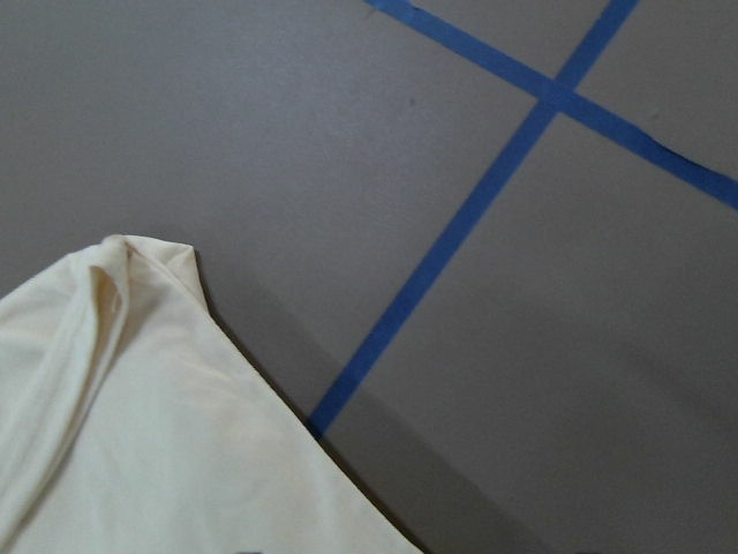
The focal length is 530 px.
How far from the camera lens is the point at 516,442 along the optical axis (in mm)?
214

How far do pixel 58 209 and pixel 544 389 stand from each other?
0.854 ft

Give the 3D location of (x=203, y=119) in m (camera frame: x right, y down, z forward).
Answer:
(-0.084, -0.079, 0.270)

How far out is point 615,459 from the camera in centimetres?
20.5

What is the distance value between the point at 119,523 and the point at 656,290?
243 millimetres

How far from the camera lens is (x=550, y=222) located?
221 mm

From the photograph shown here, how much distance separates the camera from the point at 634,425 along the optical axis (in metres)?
0.20

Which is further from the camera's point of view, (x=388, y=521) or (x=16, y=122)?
(x=16, y=122)

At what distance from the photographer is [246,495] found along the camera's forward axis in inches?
8.47

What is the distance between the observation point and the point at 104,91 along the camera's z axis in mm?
288

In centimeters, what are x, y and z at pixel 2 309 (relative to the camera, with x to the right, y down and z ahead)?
(-19.3, 1.8, 27.9)

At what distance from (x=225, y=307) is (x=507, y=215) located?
0.14m

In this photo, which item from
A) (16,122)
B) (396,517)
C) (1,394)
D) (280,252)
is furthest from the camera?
(16,122)

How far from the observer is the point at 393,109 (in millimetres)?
245

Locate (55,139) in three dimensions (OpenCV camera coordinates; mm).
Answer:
(-172, -75, 291)

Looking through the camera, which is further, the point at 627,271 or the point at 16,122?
the point at 16,122

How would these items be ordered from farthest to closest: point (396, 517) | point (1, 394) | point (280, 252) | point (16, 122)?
point (16, 122) > point (1, 394) > point (280, 252) > point (396, 517)

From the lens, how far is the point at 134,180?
0.28 metres

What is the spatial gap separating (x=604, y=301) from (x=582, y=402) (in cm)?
4.1

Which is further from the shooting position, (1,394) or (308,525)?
(1,394)

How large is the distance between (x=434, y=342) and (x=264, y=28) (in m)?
0.18

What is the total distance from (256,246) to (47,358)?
0.12m

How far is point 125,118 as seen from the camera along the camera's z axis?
282 mm
